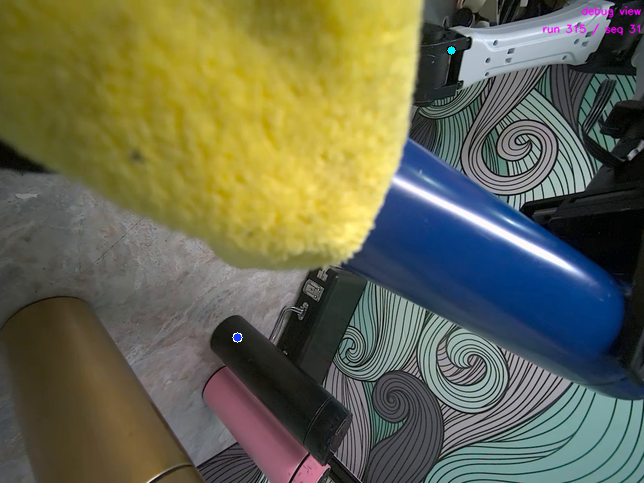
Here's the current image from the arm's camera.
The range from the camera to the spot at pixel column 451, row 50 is 14 inches.
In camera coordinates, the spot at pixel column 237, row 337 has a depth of 16 inches.
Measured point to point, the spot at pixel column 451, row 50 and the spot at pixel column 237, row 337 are 18 inches apart.
